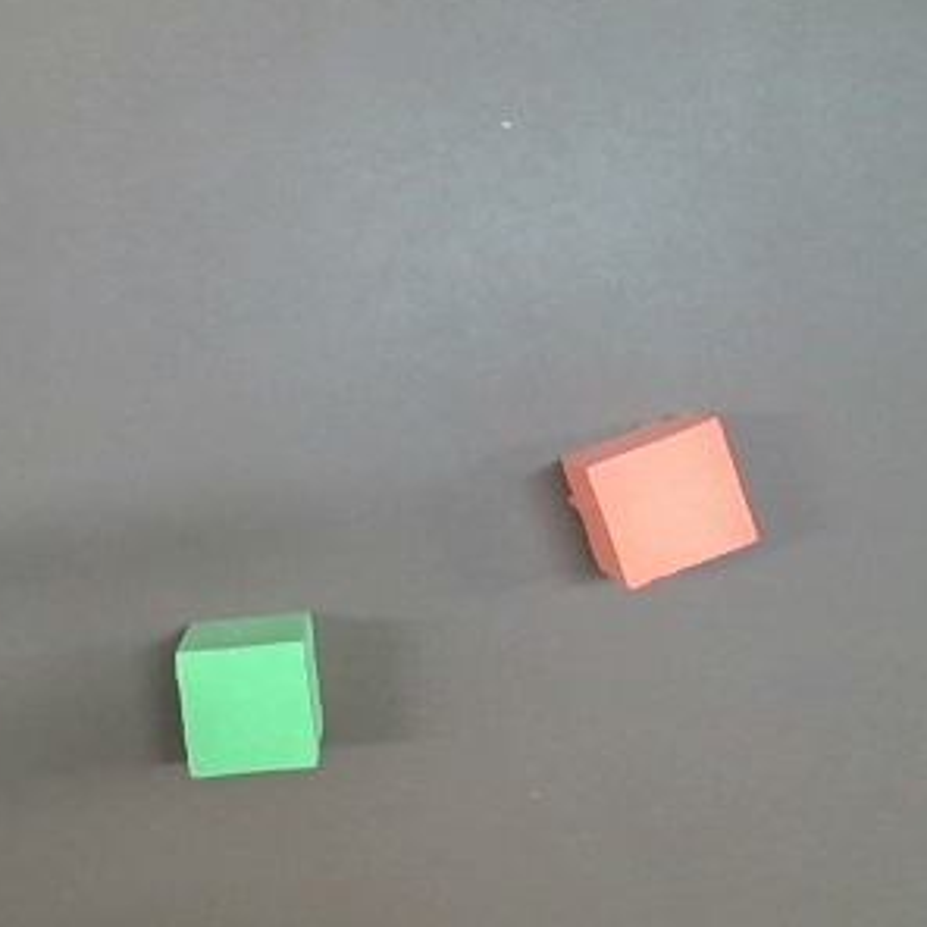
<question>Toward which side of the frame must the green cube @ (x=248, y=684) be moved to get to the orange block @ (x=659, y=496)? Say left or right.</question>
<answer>Right.</answer>
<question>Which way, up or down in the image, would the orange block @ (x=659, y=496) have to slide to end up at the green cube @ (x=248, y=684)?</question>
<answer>Down.</answer>
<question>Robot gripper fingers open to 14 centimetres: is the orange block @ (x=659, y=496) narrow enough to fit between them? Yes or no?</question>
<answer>Yes.</answer>
